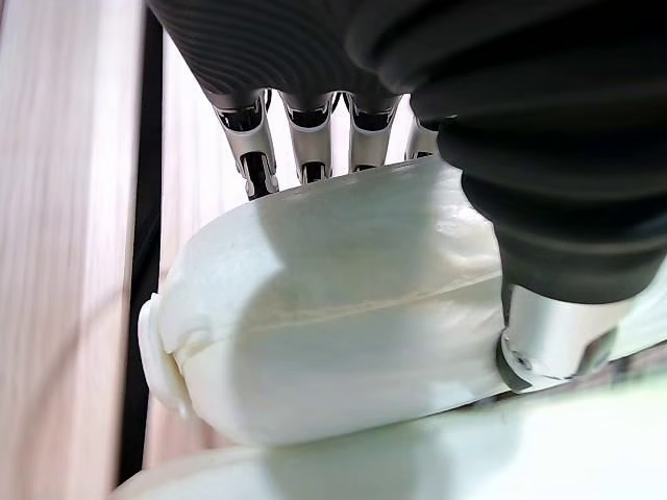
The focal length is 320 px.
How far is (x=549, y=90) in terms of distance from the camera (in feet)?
0.126

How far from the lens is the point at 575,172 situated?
0.043 m

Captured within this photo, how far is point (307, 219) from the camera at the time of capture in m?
0.109

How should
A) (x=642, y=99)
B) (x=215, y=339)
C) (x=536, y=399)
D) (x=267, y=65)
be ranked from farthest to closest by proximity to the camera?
(x=536, y=399), (x=215, y=339), (x=267, y=65), (x=642, y=99)

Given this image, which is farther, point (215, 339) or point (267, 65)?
point (215, 339)

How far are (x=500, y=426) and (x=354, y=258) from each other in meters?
0.112

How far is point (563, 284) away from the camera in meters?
0.064

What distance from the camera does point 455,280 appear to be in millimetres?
106

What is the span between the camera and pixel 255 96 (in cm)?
9.2

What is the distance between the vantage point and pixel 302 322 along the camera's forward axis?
104mm

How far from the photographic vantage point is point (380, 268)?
0.351ft

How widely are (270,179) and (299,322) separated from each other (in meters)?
0.070

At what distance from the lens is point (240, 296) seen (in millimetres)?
97

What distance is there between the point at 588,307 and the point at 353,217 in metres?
0.067

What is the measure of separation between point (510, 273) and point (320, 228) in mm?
60

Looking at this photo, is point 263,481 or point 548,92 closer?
point 548,92

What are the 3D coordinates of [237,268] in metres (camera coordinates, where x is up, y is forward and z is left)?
(0.001, 0.100, 0.032)

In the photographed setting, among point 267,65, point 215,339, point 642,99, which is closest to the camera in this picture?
point 642,99

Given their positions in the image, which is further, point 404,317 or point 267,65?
point 404,317

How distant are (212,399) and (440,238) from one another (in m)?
0.087

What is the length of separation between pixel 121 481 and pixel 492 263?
158mm

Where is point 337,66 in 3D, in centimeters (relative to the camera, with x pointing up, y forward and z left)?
(4.1, 6.6, 0.1)

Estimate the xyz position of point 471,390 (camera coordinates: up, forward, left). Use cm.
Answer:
(-4.4, 11.9, -4.8)
